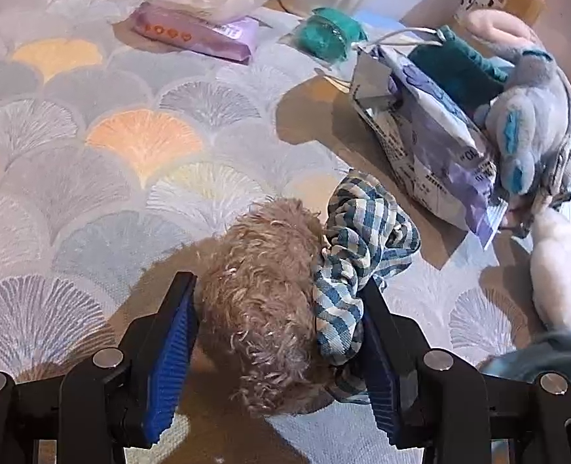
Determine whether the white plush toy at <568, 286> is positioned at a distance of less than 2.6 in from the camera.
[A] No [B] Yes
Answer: [A] No
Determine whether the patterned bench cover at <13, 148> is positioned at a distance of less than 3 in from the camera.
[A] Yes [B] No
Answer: [B] No
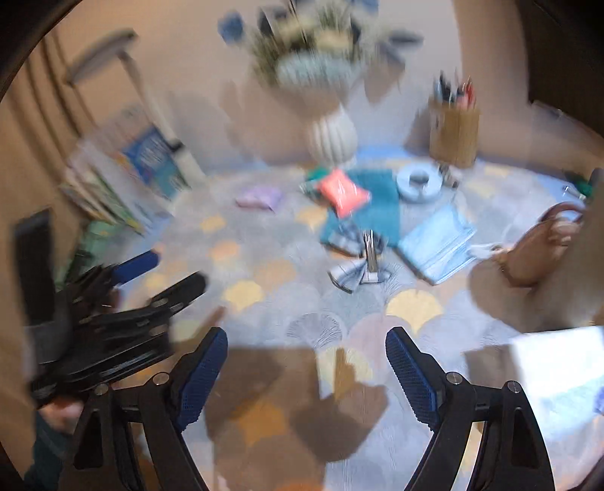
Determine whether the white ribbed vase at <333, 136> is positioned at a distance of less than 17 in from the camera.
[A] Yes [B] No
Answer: [A] Yes
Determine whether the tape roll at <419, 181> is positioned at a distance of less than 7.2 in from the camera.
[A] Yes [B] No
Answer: [B] No
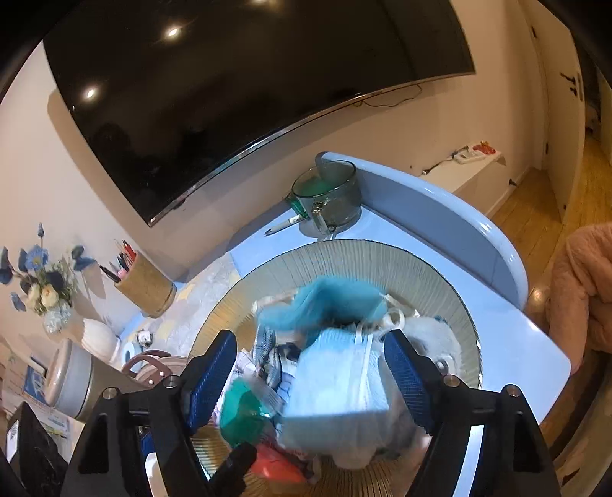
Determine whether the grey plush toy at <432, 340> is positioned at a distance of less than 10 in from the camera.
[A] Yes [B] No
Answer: [A] Yes
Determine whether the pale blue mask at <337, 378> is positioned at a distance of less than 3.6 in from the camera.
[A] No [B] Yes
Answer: [A] No
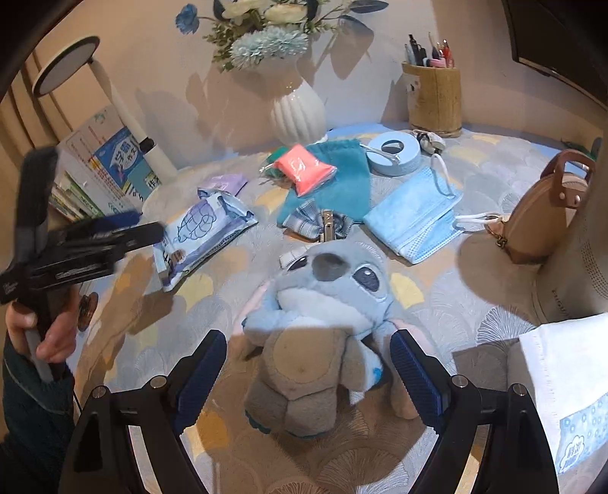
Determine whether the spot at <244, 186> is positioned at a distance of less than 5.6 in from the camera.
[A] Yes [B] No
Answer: [B] No
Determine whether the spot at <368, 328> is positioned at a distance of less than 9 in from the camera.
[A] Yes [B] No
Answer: [A] Yes
